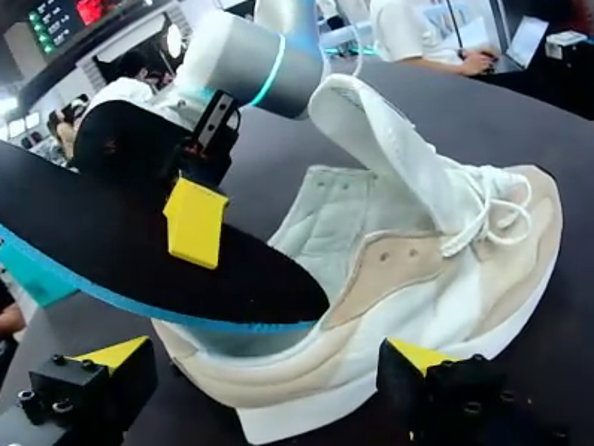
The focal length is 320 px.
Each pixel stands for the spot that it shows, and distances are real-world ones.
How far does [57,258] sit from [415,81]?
0.708 m

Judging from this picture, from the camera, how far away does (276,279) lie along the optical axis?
5.75 inches

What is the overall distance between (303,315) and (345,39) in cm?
225.8

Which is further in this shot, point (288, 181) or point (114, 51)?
point (114, 51)

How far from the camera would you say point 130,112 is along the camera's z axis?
0.180 metres

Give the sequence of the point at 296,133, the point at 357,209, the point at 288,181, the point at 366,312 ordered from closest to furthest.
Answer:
the point at 366,312, the point at 357,209, the point at 288,181, the point at 296,133

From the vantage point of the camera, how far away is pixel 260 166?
0.537 meters

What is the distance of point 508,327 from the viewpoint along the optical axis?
0.502 feet

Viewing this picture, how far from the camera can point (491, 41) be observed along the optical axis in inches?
54.95

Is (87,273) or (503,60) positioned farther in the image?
(503,60)

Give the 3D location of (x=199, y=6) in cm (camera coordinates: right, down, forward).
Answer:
(-175.6, -413.2, 476.5)

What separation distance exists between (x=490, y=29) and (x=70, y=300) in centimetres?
220.7

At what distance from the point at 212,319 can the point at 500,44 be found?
2000 mm

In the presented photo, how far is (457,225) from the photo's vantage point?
5.15 inches

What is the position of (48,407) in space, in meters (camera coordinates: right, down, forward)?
(-0.055, 0.043, 0.045)

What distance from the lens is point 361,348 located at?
0.437 ft

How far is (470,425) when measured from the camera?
2.06 inches

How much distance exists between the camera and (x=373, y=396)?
0.176 metres

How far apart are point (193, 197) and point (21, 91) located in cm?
726.7

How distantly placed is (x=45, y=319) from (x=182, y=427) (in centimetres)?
39.9

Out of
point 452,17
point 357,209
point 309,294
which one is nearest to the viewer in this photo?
point 309,294

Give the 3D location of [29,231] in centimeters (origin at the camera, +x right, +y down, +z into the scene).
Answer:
(-8.6, 0.3, 7.5)

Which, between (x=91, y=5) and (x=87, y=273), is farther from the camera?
(x=91, y=5)
